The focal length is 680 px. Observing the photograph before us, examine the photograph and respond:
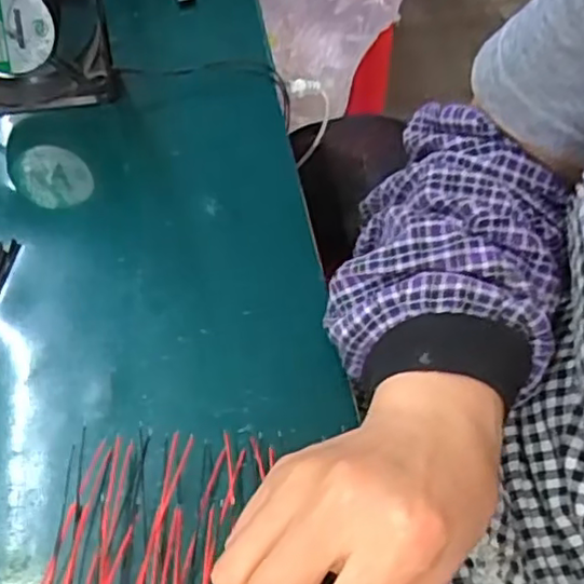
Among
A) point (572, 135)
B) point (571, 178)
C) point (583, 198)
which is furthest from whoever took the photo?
point (571, 178)

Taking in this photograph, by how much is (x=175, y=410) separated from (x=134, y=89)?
257mm

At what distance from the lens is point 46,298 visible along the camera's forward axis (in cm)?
38.8

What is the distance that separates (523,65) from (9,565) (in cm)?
31.9

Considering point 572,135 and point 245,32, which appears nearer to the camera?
point 572,135

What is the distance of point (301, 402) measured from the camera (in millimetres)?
355

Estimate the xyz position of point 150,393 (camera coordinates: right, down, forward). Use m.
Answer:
(-0.075, 0.054, 0.353)

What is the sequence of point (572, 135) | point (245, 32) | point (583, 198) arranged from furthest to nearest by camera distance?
point (245, 32) > point (572, 135) > point (583, 198)

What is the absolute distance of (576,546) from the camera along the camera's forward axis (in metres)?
0.326

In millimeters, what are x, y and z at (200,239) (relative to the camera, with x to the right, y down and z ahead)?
(-57, -30, 421)

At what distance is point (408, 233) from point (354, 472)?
5.92 inches

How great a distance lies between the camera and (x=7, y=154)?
50.2cm

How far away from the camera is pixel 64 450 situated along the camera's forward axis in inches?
12.90

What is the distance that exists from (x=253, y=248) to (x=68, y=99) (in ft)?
0.605

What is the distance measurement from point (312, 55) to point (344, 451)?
752 millimetres

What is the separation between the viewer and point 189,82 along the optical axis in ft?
1.646

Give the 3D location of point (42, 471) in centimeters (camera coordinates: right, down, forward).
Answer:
(-12.5, 8.9, 32.0)

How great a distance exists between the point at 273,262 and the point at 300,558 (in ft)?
0.719

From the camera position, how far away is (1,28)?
439mm

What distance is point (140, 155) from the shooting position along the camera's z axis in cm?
47.3

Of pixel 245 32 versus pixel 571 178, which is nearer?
pixel 571 178

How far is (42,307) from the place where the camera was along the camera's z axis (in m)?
0.383
